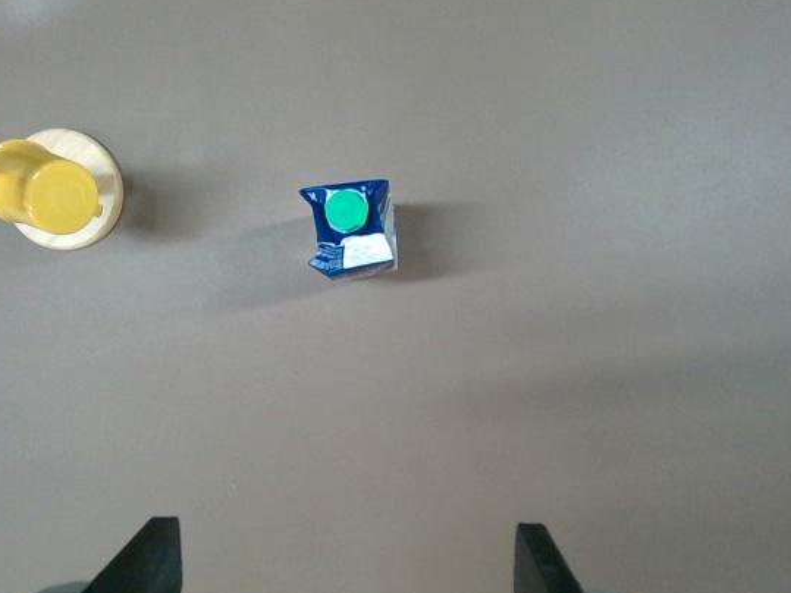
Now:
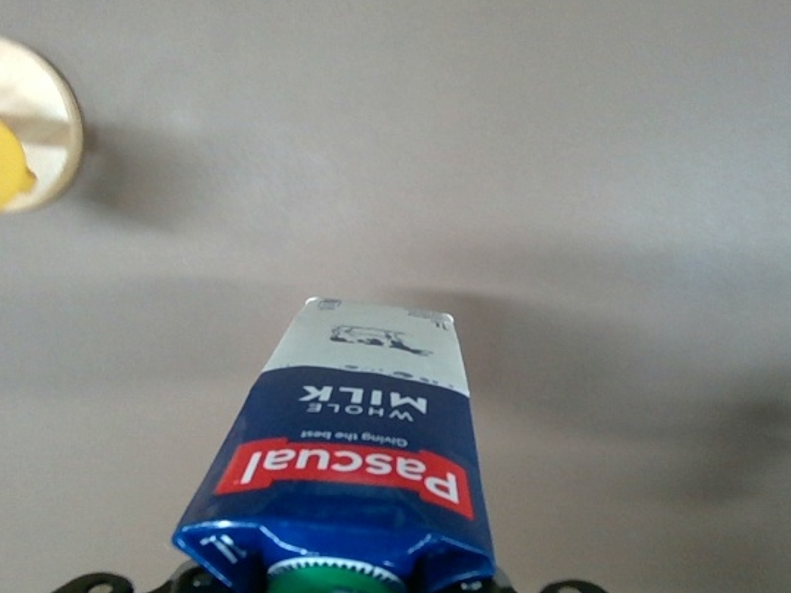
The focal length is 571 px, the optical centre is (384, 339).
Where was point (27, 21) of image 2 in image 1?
[74, 114]
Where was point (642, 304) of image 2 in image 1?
[551, 214]
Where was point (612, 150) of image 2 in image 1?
[498, 109]
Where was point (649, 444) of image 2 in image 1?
[587, 321]
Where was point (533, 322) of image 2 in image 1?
[473, 245]
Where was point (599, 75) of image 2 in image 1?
[475, 60]
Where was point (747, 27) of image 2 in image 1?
[569, 5]
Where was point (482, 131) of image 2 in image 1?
[402, 117]
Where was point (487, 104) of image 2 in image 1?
[402, 97]
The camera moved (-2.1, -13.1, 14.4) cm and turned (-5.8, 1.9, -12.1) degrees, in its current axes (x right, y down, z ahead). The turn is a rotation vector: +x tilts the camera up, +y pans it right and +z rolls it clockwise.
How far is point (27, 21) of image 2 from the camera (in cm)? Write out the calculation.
In image 1: (74, 114)
Lens distortion: small
Without the rotation = (74, 114) rotated by (5.8, -1.9, 12.1) degrees = (96, -28)
Disparity in x = 96 - 27 = 69 px
Pixels from centre = 96 - 384 = -288 px
Depth = (focal length · move right - pixels from centre · move ahead) / disparity = (571 · (-2.1) - (-288) · 14.4) / 69 = (-1199.1 - (-4147.2)) / 69 = 2948.1 / 69 = 42.7 cm
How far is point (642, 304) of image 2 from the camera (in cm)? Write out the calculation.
In image 1: (551, 214)
Lens distortion: small
Without the rotation = (551, 214) rotated by (5.8, -1.9, 12.1) degrees = (563, 191)
Disparity in y = 191 - 304 = -113 px
Pixels from centre = 191 - 339 = -148 px
Depth = (focal length · move down - pixels from centre · move ahead) / disparity = (571 · (-13.1) - (-148) · 14.4) / (-113) = (-7480.1 - (-2131.2)) / (-113) = -5348.9 / (-113) = 47.3 cm
